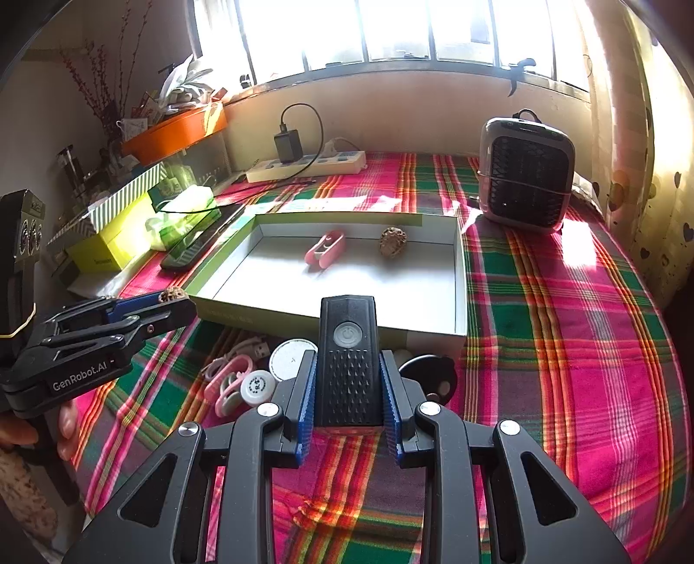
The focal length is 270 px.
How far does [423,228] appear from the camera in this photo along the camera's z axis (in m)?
0.264

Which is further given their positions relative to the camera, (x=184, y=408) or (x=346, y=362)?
(x=184, y=408)

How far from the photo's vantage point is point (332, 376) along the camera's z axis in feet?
0.341

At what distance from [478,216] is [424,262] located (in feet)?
0.421

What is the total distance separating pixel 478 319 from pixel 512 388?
6.6 cm

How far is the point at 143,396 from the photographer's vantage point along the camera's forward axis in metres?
0.186

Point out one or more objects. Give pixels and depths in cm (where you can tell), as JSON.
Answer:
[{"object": "white USB cable", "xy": [251, 347]}, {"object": "black flashlight", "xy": [348, 360], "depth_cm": 10.9}]

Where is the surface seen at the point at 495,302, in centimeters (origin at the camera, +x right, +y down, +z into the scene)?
(13.1, 1.0, 20.8)

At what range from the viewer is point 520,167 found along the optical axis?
22.3 centimetres

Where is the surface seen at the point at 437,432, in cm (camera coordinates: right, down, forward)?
(2.7, 4.1, 6.6)

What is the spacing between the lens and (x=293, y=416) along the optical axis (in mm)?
74

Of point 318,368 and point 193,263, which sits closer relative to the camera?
point 318,368

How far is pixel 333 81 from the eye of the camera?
446 millimetres

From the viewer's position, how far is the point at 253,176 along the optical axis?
522 millimetres

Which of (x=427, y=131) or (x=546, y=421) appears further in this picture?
(x=427, y=131)

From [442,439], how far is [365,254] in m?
0.227

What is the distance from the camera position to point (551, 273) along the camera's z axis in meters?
0.220

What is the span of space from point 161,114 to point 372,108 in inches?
18.14
